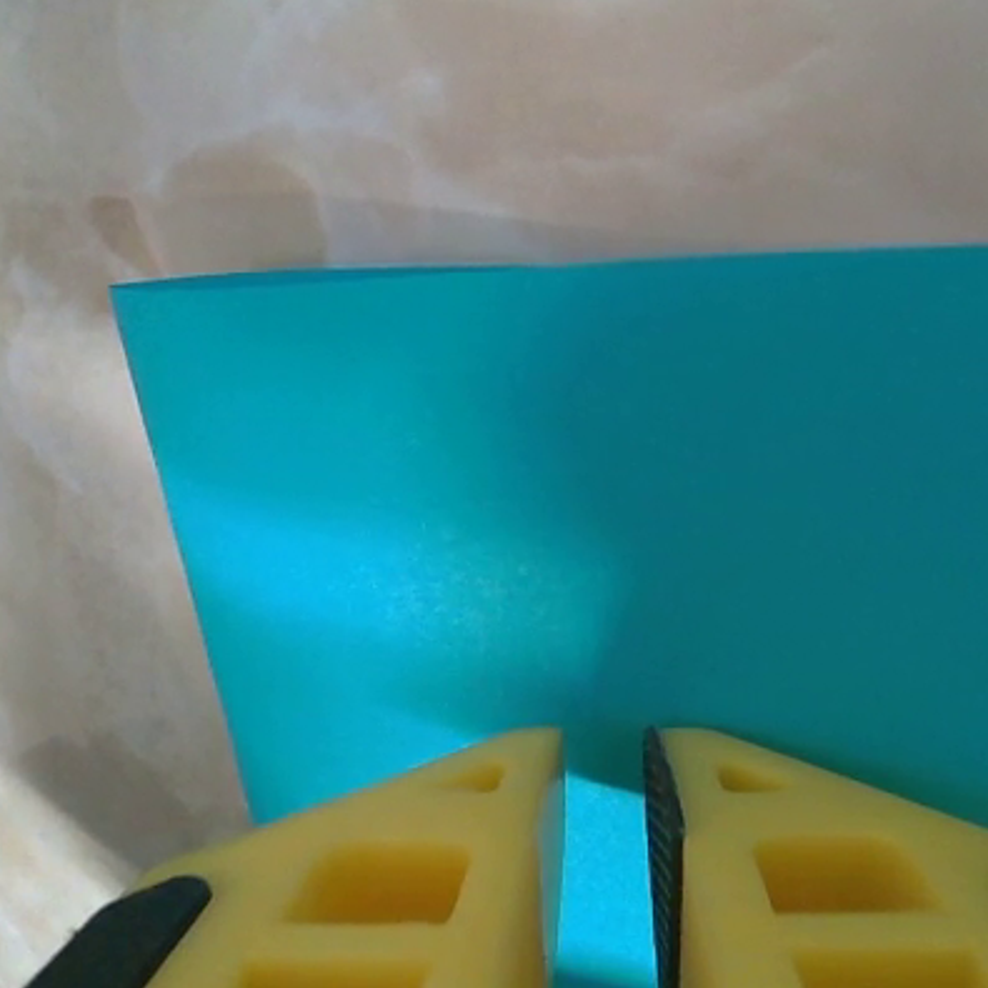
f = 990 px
Could you tell me the side and height adjustment to line the gripper up with the plain teal paper at pixel column 749, row 494? The offset is 1.1 centimeters to the right and 3.2 centimeters up.
